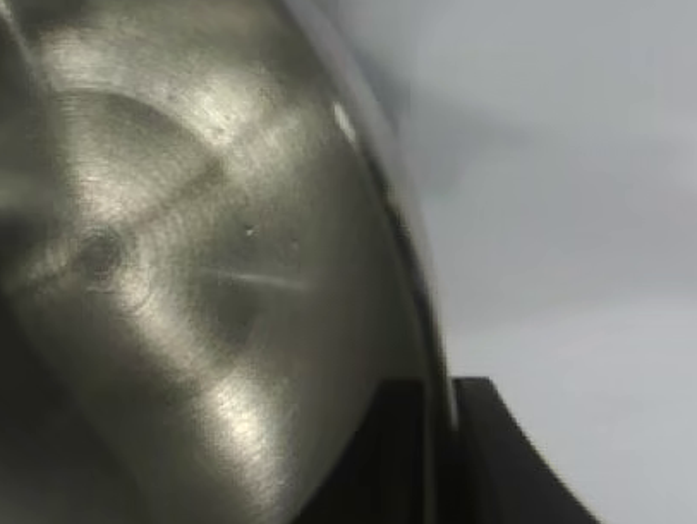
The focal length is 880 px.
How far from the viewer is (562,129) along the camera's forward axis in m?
0.189

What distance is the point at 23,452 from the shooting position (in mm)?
182

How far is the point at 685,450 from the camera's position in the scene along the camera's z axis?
195 mm

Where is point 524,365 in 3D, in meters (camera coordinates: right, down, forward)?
(0.041, 0.024, 0.202)

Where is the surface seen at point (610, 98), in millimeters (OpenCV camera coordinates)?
(56, -35, 184)

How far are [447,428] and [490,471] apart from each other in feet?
0.050

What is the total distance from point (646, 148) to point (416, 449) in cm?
11.2

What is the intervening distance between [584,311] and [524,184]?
3.2cm

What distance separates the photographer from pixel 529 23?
7.32 inches

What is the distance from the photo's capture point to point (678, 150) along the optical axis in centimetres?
18.2

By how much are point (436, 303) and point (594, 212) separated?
4.2 centimetres

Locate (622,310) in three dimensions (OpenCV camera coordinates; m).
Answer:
(0.061, 0.011, 0.193)

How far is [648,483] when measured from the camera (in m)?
0.199

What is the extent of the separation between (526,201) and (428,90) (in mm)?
33

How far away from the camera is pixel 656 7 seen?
7.00 inches

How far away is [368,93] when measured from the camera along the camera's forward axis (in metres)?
0.199

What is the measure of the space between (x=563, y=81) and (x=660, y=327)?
5.8 cm

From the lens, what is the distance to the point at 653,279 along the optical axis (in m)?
0.189
